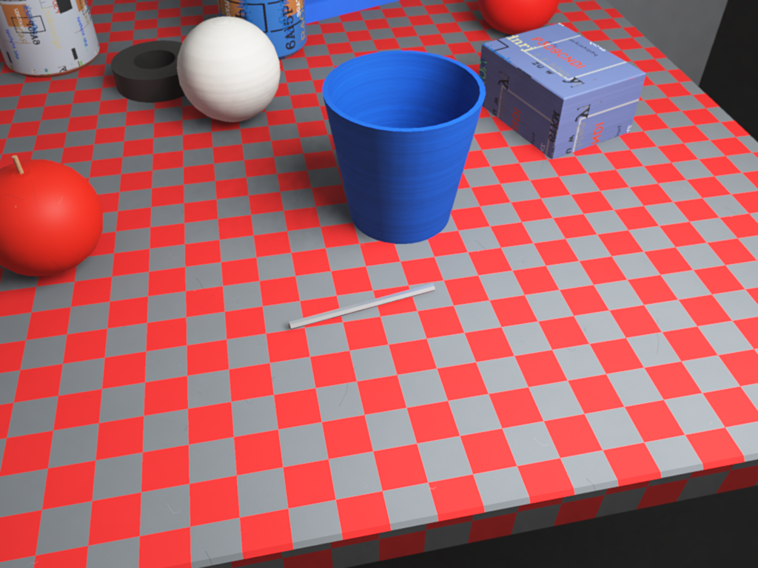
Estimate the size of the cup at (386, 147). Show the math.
True size ≈ 11.1 cm
Edge pixels: (362, 232), (415, 51)
Size in pixels = √((415 − 362)² + (232 − 51)²) = 189 px
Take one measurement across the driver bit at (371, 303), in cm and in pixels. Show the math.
True size ≈ 8.3 cm
Edge pixels: (289, 326), (434, 286)
Size in pixels = √((434 − 289)² + (326 − 286)²) = 150 px
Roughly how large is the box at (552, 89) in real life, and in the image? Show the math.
True size ≈ 12.1 cm
Edge pixels: (481, 48), (627, 133)
Size in pixels = √((627 − 481)² + (133 − 48)²) = 169 px
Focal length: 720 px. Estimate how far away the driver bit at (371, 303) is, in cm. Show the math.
Depth = focal length × true size / size in pixels = 720 × 8.3 / 150 = 39.8 cm
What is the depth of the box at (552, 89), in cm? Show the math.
Depth = focal length × true size / size in pixels = 720 × 12.1 / 169 = 51.6 cm
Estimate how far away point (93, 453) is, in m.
0.32
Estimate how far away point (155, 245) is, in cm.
42.8
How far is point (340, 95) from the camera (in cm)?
41.4
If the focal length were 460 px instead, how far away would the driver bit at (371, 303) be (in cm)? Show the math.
Depth = focal length × true size / size in pixels = 460 × 8.3 / 150 = 25.5 cm
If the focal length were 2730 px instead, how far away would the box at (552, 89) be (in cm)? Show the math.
Depth = focal length × true size / size in pixels = 2730 × 12.1 / 169 = 195.5 cm
